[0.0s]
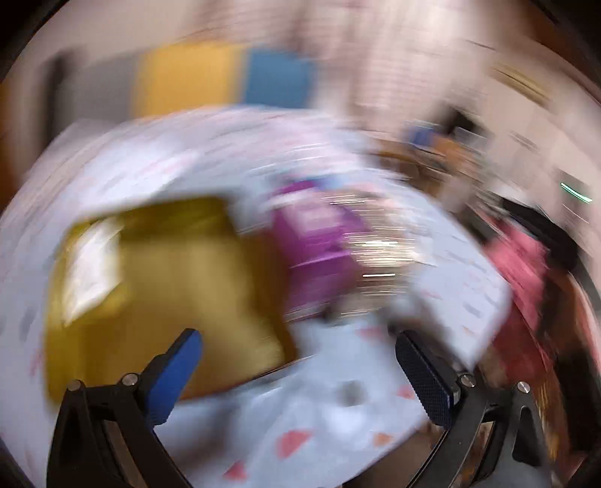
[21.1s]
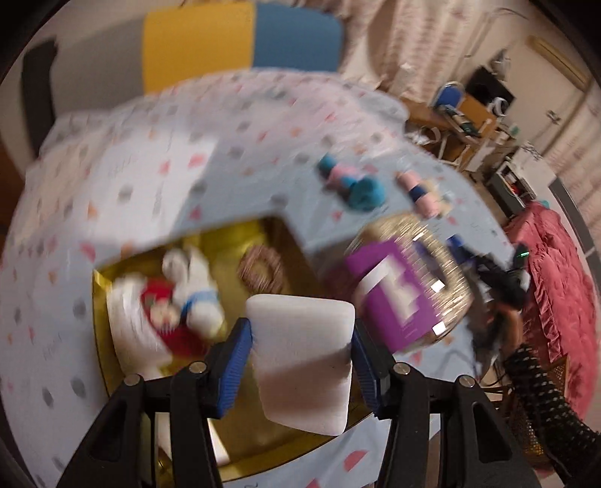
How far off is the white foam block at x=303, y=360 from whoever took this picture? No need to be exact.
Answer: 12 cm
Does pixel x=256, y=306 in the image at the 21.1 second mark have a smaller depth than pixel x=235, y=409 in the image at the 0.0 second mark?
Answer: yep
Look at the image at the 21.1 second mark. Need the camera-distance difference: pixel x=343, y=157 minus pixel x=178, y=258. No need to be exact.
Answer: 24 cm
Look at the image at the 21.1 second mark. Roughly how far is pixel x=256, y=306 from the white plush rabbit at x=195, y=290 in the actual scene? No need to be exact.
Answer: 14 cm
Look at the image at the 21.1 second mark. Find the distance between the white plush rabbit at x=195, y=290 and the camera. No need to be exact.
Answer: 23 cm
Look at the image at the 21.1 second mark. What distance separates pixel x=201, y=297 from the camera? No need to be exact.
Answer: 23 cm
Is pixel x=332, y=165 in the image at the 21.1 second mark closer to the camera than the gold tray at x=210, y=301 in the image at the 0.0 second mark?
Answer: nope
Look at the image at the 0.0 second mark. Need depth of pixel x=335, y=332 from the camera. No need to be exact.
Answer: 29 cm
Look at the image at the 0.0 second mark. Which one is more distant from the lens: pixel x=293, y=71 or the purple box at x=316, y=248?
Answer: pixel x=293, y=71
